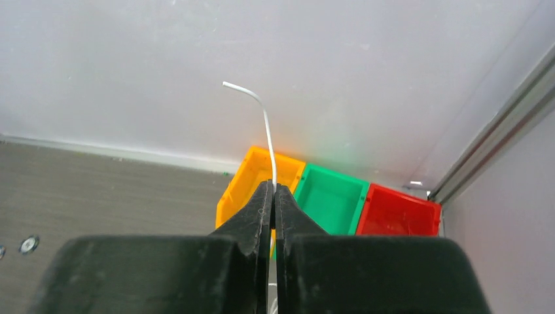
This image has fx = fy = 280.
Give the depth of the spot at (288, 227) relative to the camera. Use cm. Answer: The spot at (288, 227) lies at roughly 8.7 cm from the camera.
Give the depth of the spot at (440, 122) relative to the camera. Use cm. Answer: The spot at (440, 122) lies at roughly 41.3 cm from the camera.
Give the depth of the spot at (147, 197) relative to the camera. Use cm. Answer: The spot at (147, 197) lies at roughly 63.2 cm from the camera.
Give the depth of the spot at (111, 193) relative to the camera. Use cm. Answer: The spot at (111, 193) lies at roughly 64.9 cm from the camera.
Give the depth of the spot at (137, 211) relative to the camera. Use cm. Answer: The spot at (137, 211) lies at roughly 61.7 cm from the camera.
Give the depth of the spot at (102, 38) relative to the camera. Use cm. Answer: The spot at (102, 38) lies at roughly 41.2 cm from the camera.
